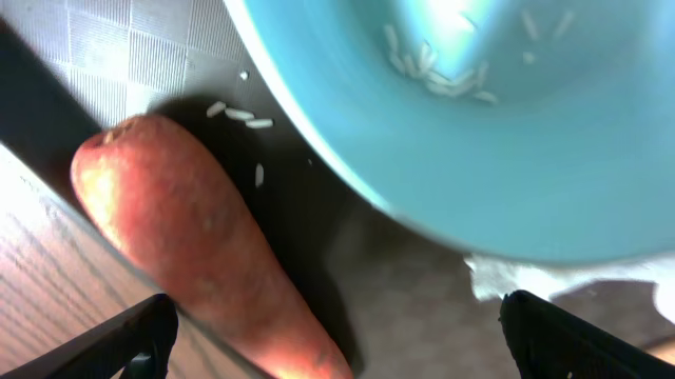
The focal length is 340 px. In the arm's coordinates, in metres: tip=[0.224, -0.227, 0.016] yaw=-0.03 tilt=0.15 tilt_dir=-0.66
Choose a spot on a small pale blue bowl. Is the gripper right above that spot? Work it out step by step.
Small pale blue bowl: pixel (528, 179)
Where the gripper would land: (329, 254)
Error right in the image ≈ 0.041 m
Error up in the image ≈ 0.043 m
Image right, in the arm's axes = (cos(yaw), sin(yaw)) = (cos(-0.03), sin(-0.03)) = (1.000, -0.030)
Image up, in the arm's axes = (-sin(yaw), cos(yaw)) = (0.030, 1.000)
Move = error right × image right + error up × image up = 0.041 × (1.000, -0.030) + 0.043 × (0.030, 1.000) = (0.042, 0.042) m
Goal = tip + move = (0.224, -0.227) + (0.042, 0.042) = (0.266, -0.185) m
Length of the move = √(0.042² + 0.042²) = 0.059 m
Lined up (within 0.02 m)? 0.059 ≥ 0.02, so no
